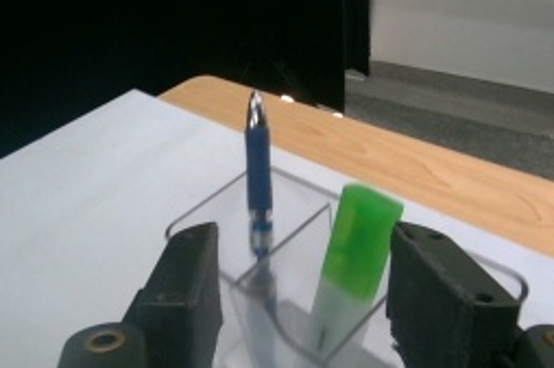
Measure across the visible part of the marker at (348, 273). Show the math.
Real size ≈ 2.3 cm
Edges: (323, 266), (379, 283)
Size in the image = √((379 - 323)² + (283 - 266)²) = 59 px
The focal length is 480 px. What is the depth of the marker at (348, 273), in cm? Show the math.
Depth = focal length · real size / size in the image = 480 · 2.3 / 59 = 18.7 cm
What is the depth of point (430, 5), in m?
1.545
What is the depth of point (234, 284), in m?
0.174
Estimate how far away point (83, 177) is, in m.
0.436
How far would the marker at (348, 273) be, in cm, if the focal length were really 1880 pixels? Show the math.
Depth = focal length · real size / size in the image = 1880 · 2.3 / 59 = 73.3 cm
